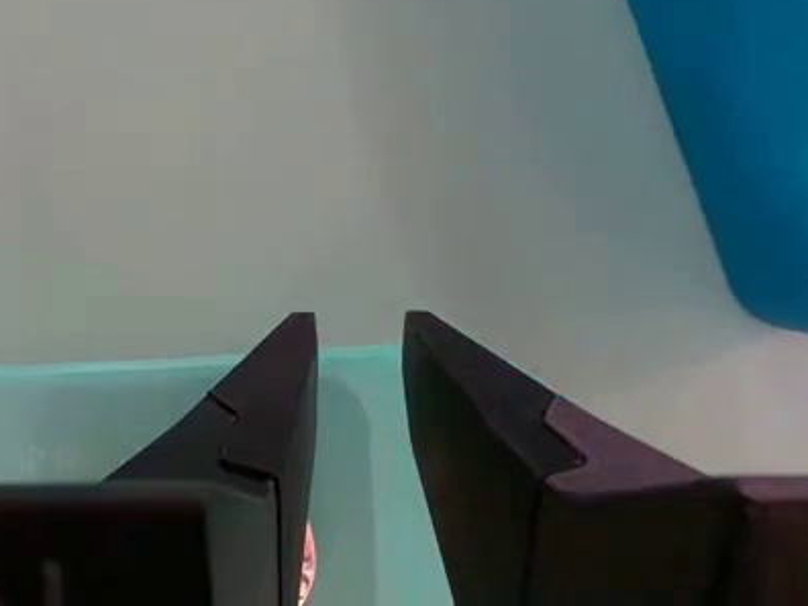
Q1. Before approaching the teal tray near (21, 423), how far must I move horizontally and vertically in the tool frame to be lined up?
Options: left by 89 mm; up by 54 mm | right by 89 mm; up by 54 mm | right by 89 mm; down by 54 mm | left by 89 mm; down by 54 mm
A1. left by 89 mm; down by 54 mm

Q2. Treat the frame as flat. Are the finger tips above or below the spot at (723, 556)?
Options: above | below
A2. above

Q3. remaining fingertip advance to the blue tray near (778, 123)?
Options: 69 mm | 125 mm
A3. 69 mm

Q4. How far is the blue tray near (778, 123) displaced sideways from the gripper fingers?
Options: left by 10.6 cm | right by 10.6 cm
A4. right by 10.6 cm

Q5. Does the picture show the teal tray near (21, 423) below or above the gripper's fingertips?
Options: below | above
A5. below

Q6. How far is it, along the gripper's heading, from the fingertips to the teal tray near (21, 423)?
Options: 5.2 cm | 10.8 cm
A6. 5.2 cm

